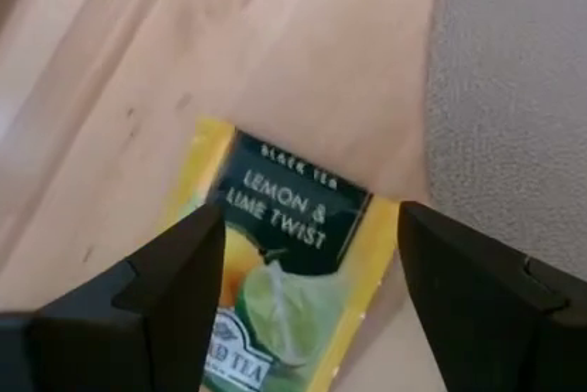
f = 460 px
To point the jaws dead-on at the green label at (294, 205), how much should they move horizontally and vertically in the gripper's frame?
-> Left: 4 mm; up: 0 mm.
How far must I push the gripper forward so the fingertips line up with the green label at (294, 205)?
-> 10 mm.
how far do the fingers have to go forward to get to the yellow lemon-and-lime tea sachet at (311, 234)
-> 6 mm.
